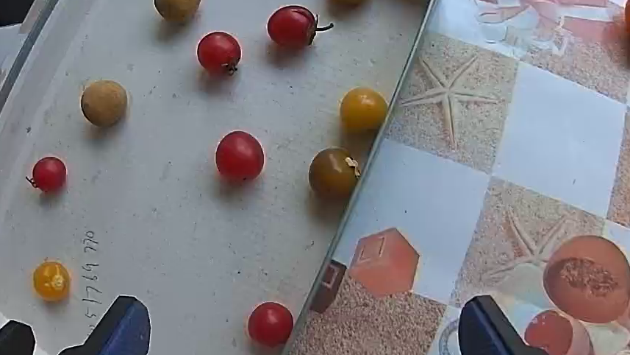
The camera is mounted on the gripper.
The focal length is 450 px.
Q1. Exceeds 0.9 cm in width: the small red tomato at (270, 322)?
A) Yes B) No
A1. A

